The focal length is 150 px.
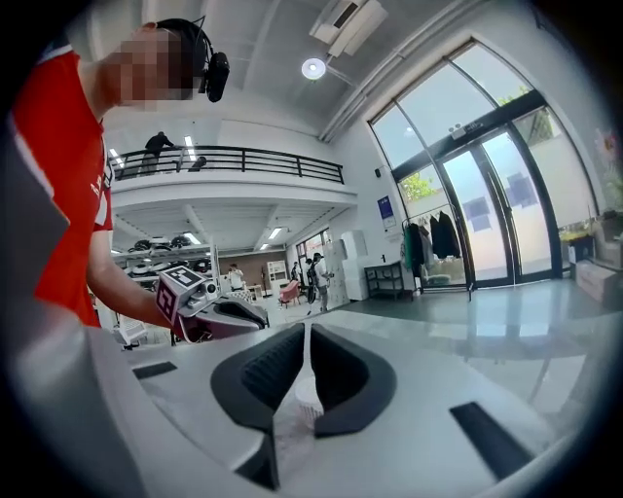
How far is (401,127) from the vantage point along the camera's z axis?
86.78 inches

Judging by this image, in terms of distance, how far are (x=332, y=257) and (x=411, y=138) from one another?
3138mm

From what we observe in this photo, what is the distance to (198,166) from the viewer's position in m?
2.178

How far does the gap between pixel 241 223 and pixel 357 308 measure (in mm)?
3291

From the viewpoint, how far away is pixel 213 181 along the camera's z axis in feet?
6.194

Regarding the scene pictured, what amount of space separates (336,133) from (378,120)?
113.8 cm

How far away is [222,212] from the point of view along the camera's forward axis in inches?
109.73

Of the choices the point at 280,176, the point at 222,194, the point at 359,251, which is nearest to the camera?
the point at 222,194

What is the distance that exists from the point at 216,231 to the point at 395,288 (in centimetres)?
446.7

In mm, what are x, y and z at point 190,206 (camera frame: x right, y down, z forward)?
(-2178, -739, 2165)

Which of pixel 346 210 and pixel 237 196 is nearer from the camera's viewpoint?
pixel 237 196

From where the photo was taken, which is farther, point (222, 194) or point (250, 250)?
point (250, 250)

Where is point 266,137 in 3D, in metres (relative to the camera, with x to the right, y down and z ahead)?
(-0.995, -2.452, 2.749)

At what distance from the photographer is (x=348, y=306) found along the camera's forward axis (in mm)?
2599

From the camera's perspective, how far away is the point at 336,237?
13.116 feet

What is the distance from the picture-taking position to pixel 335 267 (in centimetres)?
358.6

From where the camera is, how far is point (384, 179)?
8.305 ft

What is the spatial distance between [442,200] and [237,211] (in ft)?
12.842

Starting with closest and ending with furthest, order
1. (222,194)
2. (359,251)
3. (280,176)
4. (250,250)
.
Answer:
(222,194), (280,176), (359,251), (250,250)

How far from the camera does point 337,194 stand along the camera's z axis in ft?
9.893

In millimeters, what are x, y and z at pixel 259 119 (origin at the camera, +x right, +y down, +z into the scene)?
(-1194, -2984, 2657)

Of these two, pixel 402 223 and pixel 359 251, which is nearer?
pixel 402 223

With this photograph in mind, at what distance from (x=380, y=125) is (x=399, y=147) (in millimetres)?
822
